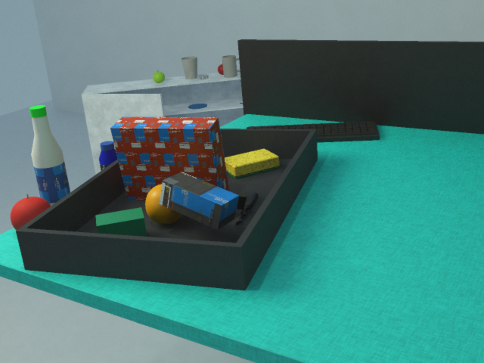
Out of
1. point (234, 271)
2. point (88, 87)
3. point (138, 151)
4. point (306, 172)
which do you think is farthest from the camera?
point (88, 87)

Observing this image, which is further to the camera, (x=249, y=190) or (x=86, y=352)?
(x=86, y=352)

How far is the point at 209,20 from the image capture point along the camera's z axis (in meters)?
4.504

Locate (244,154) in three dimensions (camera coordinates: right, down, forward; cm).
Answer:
(0.6, -6.3, 143.1)

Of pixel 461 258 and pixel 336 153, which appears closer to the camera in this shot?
pixel 461 258

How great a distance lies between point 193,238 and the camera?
3.629 feet

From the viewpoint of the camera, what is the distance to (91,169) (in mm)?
4328

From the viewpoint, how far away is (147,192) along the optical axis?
1282 mm

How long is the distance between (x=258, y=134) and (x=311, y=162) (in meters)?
0.160

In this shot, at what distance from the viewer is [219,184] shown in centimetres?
122.7

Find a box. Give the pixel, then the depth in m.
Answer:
(168, 151), 1.214 m

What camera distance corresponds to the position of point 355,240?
105.6 centimetres

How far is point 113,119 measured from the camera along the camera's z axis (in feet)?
10.088

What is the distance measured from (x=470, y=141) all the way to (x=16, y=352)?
1.840 metres

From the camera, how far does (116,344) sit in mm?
2352

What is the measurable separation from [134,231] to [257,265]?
0.245 meters

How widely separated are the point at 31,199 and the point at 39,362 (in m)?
1.343

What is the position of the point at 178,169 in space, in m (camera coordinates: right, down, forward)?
(-0.128, -0.025, 1.228)
